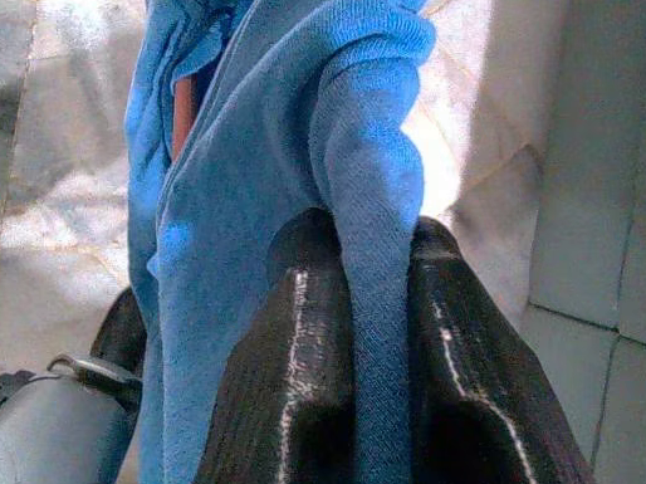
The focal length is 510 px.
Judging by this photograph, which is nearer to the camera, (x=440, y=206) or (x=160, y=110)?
(x=160, y=110)

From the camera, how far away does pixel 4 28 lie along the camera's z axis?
57.3cm

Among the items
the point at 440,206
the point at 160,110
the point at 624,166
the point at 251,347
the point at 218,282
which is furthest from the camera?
the point at 440,206

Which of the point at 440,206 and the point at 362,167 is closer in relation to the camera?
the point at 362,167

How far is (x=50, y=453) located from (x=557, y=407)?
0.922 ft

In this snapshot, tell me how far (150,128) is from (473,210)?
59.5cm

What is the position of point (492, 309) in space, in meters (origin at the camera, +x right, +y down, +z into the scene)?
(0.021, 0.009, 0.065)

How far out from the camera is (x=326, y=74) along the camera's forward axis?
9.4cm

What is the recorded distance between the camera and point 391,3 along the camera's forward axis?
9.2 centimetres

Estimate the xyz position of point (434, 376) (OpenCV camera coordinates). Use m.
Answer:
(0.013, 0.015, 0.059)

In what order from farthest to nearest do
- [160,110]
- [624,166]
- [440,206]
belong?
[440,206] > [624,166] > [160,110]

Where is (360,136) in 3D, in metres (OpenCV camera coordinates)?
(0.006, -0.017, 0.081)

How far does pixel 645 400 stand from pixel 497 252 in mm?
293

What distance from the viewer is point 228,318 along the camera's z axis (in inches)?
4.63

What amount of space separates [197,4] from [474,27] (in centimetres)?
65.1

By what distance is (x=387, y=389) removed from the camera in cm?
6.5

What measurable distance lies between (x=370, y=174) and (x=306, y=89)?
32 mm

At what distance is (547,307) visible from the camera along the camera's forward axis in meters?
0.66

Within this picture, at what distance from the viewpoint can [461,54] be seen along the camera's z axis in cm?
70.9

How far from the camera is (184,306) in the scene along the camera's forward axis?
12.3 centimetres

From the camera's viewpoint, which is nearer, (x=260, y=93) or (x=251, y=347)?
(x=251, y=347)

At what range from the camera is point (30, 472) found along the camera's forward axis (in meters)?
0.25

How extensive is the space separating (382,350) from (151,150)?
169 millimetres
